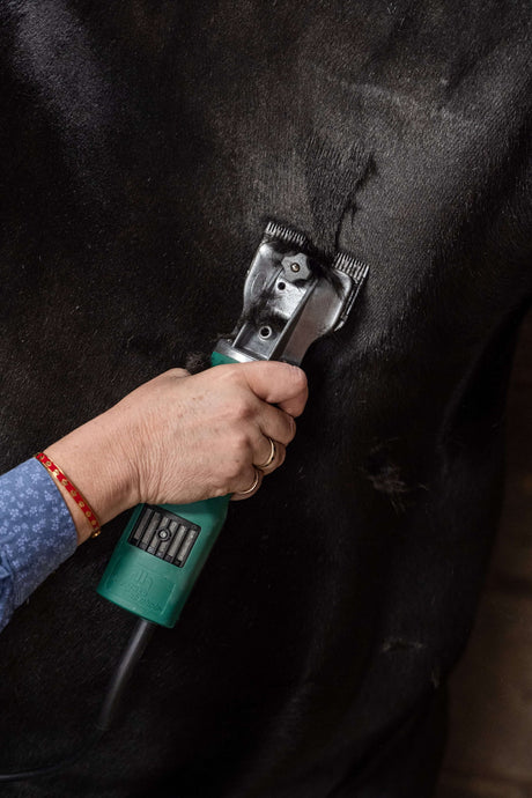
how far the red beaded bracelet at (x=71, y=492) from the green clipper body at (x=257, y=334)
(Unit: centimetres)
They're about 17.3 centimetres apart.
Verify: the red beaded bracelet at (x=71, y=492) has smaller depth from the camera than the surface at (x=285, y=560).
Yes.
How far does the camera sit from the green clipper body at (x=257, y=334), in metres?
Around 0.764 metres.
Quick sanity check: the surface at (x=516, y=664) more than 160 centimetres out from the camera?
No.
